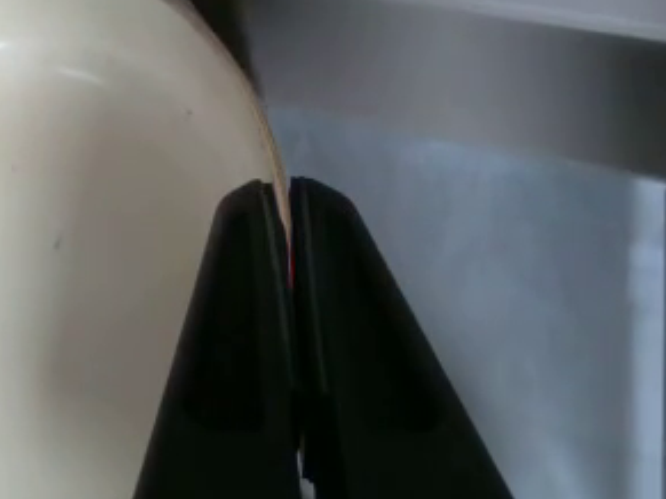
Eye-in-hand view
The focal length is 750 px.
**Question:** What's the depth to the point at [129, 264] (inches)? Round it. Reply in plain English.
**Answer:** It's 6 inches away.

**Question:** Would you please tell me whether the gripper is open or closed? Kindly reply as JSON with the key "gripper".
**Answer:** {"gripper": "closed"}

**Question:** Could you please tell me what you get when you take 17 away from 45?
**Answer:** It's 28.

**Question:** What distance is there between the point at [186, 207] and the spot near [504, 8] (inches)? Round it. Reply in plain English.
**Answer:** Looks like 13 inches.

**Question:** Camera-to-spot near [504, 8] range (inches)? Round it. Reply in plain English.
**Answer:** About 17 inches from the camera.

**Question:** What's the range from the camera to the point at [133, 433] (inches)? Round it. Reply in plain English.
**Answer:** Its depth is about 6 inches.

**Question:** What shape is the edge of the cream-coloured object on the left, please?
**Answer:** Its edge is curved and rounded.

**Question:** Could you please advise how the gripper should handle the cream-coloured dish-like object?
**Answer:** Hold it firmly but gently by its rim and move it slowly so that it doesn't slip or knock against anything.

